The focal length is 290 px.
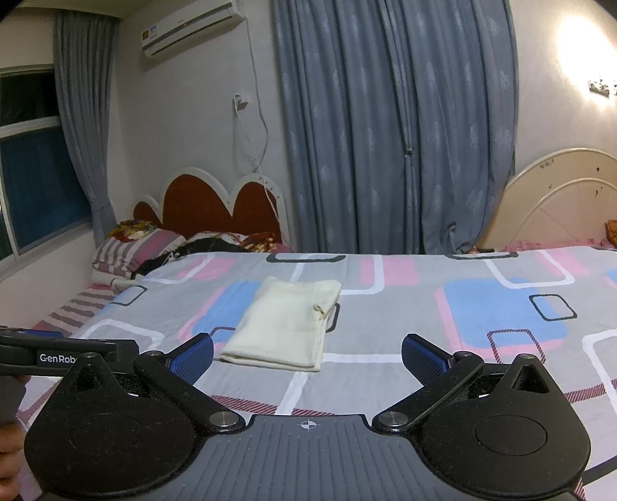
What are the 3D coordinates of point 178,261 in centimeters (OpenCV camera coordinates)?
(-45.2, -1.8, 92.8)

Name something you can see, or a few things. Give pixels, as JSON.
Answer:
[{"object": "bedspread", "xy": [423, 328]}]

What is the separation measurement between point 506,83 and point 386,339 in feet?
5.161

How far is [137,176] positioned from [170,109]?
64.3 cm

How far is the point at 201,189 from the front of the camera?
6.101 feet

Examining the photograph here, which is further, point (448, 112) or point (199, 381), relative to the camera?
point (448, 112)

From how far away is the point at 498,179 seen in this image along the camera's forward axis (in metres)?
1.265

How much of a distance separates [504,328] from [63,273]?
2.374 meters

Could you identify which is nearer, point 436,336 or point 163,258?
point 436,336

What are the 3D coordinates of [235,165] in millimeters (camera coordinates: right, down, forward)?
(-490, -674, 1785)

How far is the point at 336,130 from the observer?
145.1 centimetres

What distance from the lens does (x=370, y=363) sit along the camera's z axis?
17.95 inches

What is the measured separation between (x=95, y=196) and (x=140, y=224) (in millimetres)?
512

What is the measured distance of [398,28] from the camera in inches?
44.65

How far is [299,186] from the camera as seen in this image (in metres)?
1.646

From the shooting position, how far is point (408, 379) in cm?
40.8

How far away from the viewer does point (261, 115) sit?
1.618m

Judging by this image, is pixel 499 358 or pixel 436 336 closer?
pixel 499 358
